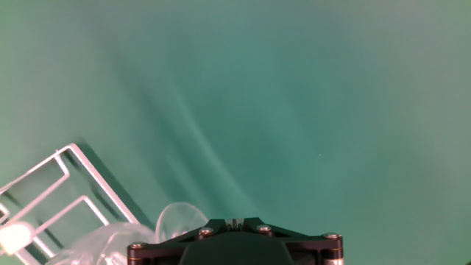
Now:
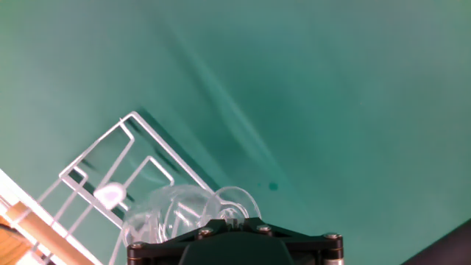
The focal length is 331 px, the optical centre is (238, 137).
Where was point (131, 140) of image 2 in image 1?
[65, 175]
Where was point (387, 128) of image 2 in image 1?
[345, 186]
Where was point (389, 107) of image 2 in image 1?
[347, 164]
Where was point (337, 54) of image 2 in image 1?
[296, 105]
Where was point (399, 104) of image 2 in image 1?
[358, 162]
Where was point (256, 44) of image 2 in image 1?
[214, 86]
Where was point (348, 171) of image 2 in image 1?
[303, 229]
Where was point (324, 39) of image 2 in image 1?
[284, 88]
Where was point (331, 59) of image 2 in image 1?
[290, 109]
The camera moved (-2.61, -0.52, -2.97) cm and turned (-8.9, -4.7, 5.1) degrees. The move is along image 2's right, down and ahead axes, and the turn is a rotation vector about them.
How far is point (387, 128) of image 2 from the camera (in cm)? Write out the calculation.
Match in image 1: (345, 186)
Lens distortion: small
With the camera's turn undone = (345, 186) rotated by (8.9, 4.7, -5.1) degrees = (377, 124)
Parallax in x = 377 - 387 = -10 px
Pixels from centre = 377 - 238 = 139 px
Depth = (focal length · move right - pixels from centre · move ahead) / parallax = (331 · (-2.61) - 139 · (-2.97)) / (-10) = (-863.91 - (-412.83)) / (-10) = -451.08 / (-10) = 45.1 cm
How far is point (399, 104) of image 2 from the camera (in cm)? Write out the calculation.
Match in image 1: (358, 162)
Lens distortion: small
With the camera's turn undone = (358, 162) rotated by (8.9, 4.7, -5.1) degrees = (390, 98)
Parallax in x = 390 - 399 = -9 px, too small to triangulate
Estimated depth ≈ 44.5 cm
